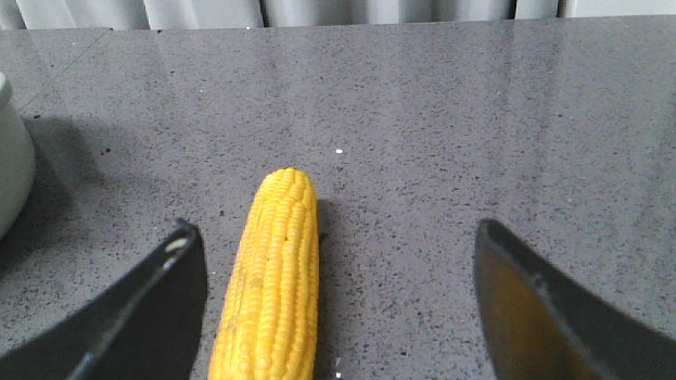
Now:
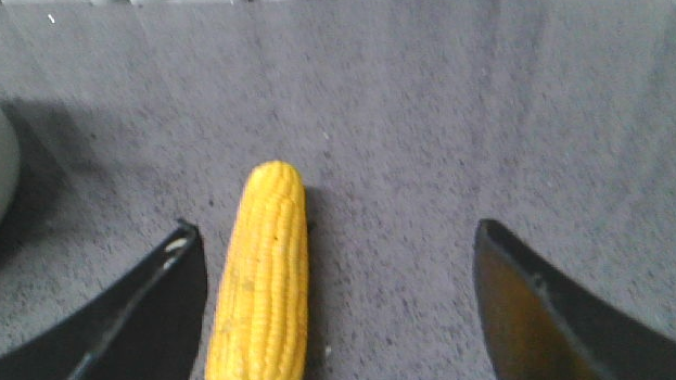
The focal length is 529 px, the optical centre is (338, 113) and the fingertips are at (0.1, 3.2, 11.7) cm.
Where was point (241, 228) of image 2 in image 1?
[251, 229]
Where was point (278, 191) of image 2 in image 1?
[289, 194]
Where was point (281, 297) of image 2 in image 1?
[290, 294]
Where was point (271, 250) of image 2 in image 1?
[281, 249]
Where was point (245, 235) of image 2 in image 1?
[255, 235]
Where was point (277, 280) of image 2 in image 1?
[286, 278]
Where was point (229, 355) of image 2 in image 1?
[234, 351]
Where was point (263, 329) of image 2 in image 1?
[270, 325]
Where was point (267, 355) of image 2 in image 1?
[274, 352]
